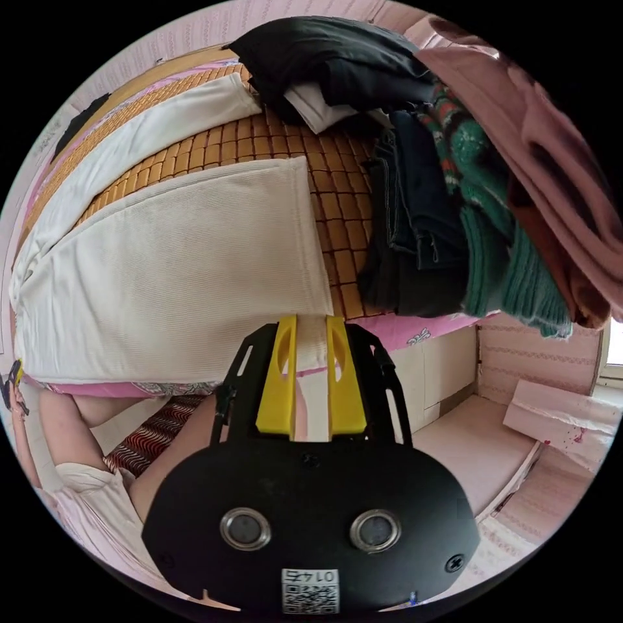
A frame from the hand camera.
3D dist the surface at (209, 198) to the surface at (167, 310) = 4.4 inches
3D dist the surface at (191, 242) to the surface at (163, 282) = 1.8 inches
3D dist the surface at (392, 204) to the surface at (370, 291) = 3.3 inches
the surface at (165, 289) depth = 5.2 inches
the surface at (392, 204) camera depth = 5.4 inches
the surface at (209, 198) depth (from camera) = 5.3 inches
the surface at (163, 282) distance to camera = 5.2 inches
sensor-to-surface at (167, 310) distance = 5.2 inches
